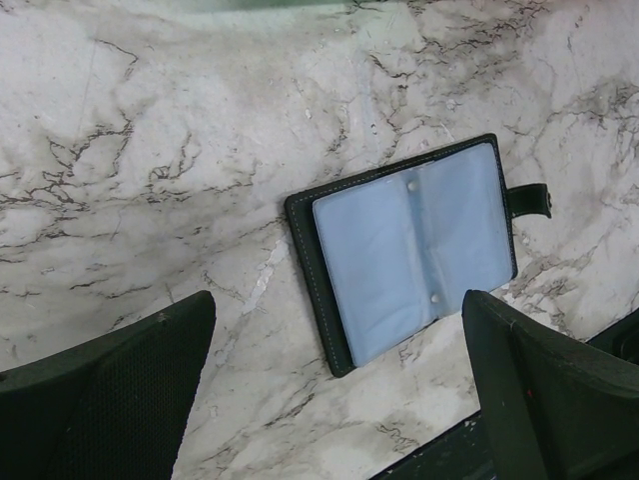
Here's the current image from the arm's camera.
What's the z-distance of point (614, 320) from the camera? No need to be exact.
about 38 centimetres
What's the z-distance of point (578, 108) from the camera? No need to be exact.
about 32 centimetres
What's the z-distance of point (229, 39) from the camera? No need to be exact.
about 20 centimetres
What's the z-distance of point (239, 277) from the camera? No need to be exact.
about 21 centimetres
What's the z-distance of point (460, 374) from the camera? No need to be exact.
about 29 centimetres
